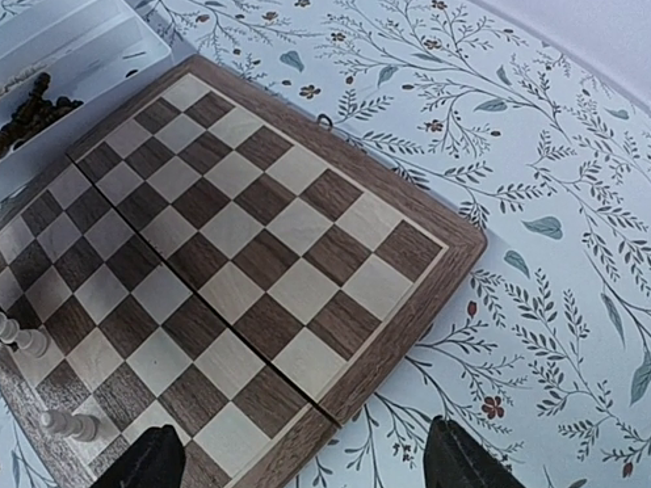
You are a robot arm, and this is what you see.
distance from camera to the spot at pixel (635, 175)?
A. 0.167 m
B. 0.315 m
B
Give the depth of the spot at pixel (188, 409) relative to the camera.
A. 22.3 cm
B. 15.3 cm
A
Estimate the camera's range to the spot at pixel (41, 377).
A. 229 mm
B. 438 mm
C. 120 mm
A
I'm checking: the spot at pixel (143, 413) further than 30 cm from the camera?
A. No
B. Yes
A
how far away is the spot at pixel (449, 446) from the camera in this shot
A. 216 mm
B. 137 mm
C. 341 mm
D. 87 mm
D
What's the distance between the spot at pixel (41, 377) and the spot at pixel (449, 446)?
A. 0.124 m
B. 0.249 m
B
